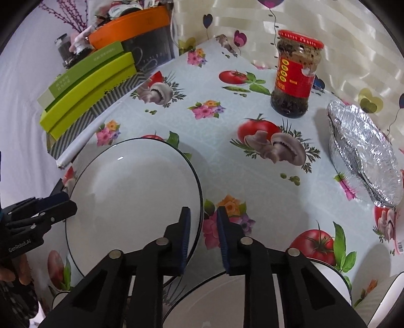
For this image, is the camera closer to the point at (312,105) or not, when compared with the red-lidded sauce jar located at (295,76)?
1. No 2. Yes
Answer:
1
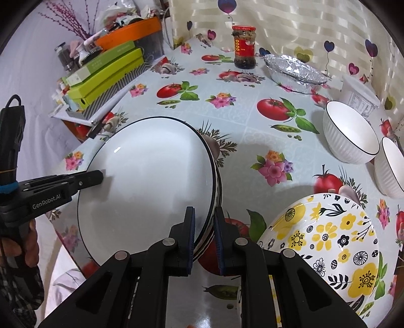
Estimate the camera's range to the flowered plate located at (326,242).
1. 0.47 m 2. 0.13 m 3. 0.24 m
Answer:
2
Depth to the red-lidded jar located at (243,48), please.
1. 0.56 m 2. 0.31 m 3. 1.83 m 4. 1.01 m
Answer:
2
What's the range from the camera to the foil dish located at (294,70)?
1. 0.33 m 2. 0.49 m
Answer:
1
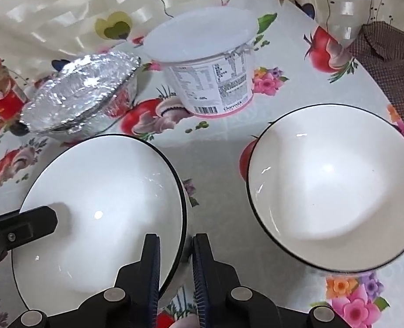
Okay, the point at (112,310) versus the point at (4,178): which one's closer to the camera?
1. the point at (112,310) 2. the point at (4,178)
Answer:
1
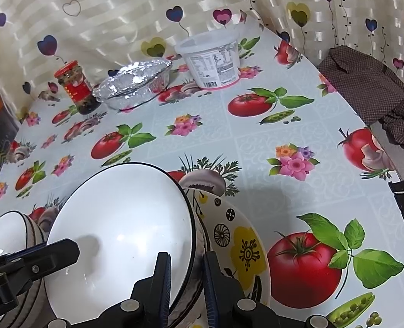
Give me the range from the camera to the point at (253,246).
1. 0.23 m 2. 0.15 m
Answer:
2
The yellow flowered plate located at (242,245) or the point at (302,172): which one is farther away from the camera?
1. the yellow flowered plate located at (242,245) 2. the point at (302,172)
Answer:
2
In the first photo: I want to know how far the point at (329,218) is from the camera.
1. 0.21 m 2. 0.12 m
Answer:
2
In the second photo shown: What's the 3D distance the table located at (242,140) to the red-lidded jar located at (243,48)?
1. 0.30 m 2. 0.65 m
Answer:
1
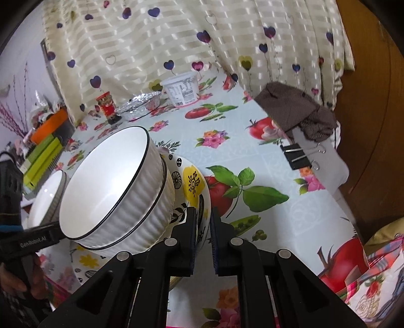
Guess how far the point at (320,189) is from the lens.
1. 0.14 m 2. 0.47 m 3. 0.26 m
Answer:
1
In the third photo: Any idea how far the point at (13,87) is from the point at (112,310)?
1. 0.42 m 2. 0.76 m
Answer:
1
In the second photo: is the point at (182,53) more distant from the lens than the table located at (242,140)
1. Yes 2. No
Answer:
1
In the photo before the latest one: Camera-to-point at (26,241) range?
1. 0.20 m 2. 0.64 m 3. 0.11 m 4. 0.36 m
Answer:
1
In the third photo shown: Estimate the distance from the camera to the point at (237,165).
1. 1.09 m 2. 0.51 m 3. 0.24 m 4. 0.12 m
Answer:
3
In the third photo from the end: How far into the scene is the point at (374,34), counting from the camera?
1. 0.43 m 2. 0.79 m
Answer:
1
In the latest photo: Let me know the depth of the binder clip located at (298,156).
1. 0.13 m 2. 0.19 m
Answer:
2
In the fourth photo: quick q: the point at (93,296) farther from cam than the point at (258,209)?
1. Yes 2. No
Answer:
2
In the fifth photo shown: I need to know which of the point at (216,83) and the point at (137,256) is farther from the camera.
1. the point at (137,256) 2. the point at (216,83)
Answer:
2
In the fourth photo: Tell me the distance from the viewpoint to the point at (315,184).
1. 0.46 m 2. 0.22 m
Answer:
2
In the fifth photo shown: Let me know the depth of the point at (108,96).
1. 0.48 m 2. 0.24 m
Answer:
1
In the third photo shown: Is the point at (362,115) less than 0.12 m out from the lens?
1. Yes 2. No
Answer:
2
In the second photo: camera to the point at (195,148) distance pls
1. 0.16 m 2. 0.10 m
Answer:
1
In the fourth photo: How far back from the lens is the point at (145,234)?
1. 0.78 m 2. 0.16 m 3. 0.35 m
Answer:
2
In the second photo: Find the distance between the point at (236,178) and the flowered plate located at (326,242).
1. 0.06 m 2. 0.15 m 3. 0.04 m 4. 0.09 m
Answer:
2
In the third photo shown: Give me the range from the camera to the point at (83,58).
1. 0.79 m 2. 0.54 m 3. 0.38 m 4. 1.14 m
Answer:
3
